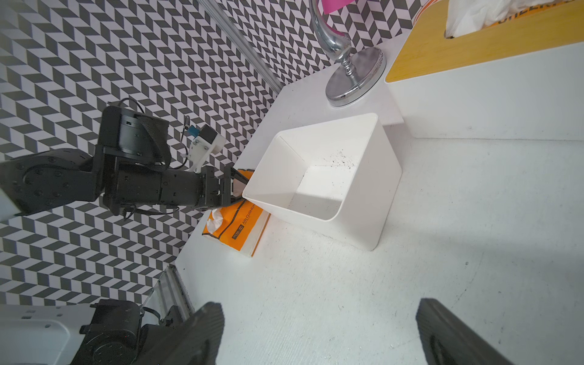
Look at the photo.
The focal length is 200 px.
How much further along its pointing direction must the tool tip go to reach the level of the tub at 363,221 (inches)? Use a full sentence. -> Ignoring sideways offset, the tub at 363,221 is ahead of the fingertips along the tool axis by 4.8 in.
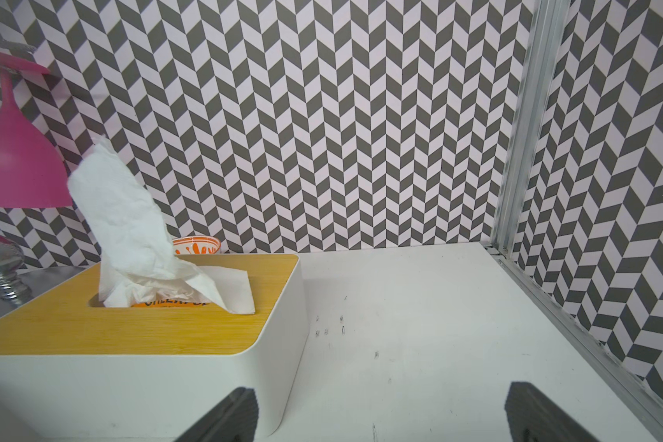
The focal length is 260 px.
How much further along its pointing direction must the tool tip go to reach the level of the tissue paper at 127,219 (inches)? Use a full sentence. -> Ignoring sideways offset, the tissue paper at 127,219 is ahead of the fingertips along the tool axis by 3.7 in.
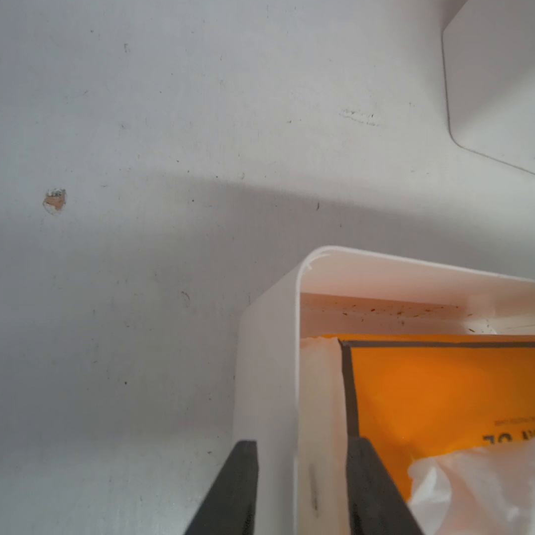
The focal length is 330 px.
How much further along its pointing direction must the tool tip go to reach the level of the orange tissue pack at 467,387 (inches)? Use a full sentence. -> Ignoring sideways offset, the orange tissue pack at 467,387 is ahead of the fingertips along the tool axis by 1.5 in.
